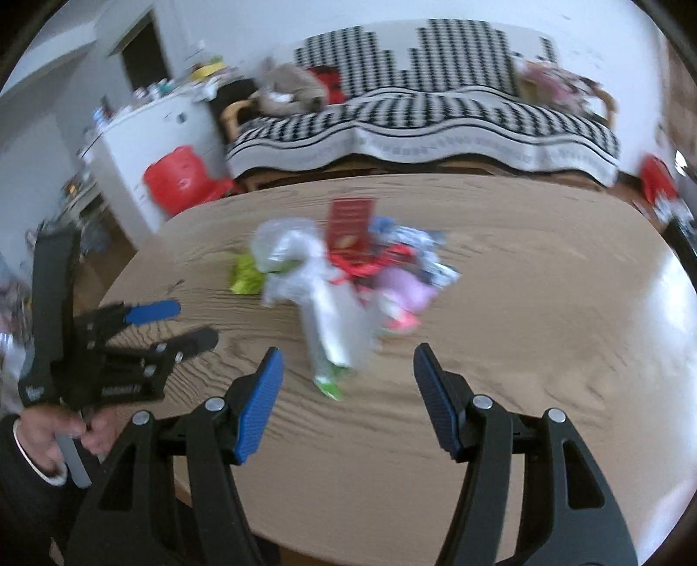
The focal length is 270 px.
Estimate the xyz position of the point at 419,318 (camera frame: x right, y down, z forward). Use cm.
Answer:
(6.7, 3.2, 25.0)

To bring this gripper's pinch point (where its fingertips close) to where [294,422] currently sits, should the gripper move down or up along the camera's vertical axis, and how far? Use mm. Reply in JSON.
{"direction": "down", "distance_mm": 81}

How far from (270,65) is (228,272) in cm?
166.7

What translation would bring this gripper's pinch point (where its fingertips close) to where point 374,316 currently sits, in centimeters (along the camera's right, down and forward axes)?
(1.9, -1.1, 9.0)

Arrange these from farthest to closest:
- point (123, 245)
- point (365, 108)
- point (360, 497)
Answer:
point (123, 245), point (365, 108), point (360, 497)

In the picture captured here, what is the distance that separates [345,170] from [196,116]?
44.80 inches

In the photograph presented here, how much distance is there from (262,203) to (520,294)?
0.47 meters

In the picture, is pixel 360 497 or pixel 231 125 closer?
pixel 360 497

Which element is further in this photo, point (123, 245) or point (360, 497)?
point (123, 245)

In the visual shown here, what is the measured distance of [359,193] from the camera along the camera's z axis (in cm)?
44.2

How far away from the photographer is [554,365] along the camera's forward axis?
0.593ft

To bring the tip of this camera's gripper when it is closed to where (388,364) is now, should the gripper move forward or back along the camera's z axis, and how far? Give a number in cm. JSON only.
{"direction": "forward", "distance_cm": 9.5}

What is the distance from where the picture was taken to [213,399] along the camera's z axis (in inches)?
2.98

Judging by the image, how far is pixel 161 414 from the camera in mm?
219

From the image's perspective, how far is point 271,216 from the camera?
45.3cm

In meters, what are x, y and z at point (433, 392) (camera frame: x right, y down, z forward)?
(0.030, 0.039, 0.087)

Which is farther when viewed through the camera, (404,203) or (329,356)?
(404,203)

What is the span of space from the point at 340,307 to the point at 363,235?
0.306 feet

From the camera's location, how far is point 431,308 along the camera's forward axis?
0.26 meters

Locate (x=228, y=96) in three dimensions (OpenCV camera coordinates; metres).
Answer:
(-0.741, -1.154, 1.194)

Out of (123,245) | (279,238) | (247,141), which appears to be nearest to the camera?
(279,238)

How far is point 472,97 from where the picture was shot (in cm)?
85.7

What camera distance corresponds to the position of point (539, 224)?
0.30 m

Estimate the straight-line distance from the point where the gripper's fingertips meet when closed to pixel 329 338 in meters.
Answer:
0.07

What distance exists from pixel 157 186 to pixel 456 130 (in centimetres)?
134.0

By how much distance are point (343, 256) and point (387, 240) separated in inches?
1.80

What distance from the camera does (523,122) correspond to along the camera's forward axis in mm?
634
